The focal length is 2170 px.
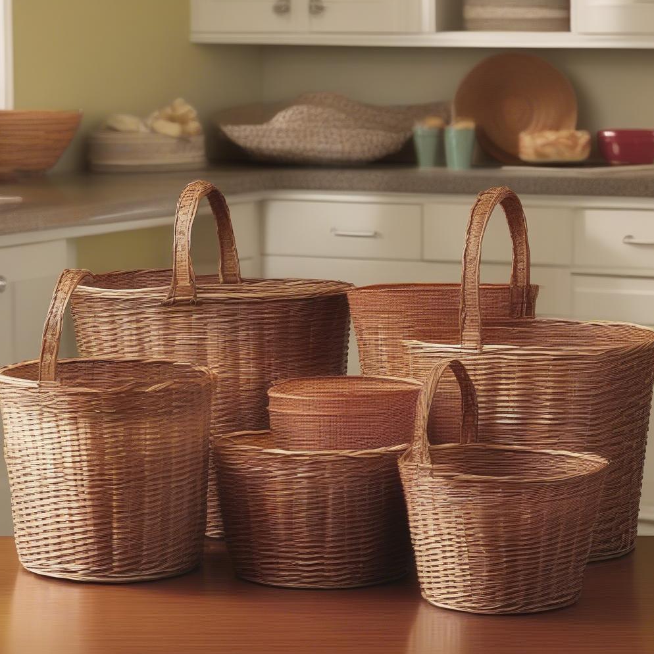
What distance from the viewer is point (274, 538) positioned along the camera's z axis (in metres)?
1.51

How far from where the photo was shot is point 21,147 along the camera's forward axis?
4.98 metres

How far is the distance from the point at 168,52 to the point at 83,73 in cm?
64

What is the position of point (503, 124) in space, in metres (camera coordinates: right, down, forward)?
(0.52, -0.59, 6.37)

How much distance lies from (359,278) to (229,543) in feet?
13.0

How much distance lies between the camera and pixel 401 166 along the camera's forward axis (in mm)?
6357

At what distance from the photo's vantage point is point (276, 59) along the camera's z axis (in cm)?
712

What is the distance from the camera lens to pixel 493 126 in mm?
6384

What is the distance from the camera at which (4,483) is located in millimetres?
3885

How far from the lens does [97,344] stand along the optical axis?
1859 millimetres

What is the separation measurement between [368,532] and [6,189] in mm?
3279

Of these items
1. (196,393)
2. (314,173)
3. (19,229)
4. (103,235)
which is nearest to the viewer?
(196,393)

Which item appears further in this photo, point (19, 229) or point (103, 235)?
point (103, 235)

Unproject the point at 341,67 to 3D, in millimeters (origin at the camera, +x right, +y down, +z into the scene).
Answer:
(45, -824, 6901)

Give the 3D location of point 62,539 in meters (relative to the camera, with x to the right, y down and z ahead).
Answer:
(-0.18, 0.15, 1.51)

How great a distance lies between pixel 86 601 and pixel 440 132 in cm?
494

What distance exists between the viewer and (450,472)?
143cm

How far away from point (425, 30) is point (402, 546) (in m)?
4.66

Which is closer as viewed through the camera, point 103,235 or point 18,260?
point 18,260

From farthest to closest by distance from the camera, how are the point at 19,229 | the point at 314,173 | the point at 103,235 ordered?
the point at 314,173 > the point at 103,235 > the point at 19,229

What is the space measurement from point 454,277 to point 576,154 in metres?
0.58

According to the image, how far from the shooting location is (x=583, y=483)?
55.2 inches

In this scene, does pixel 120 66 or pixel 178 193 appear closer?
pixel 178 193
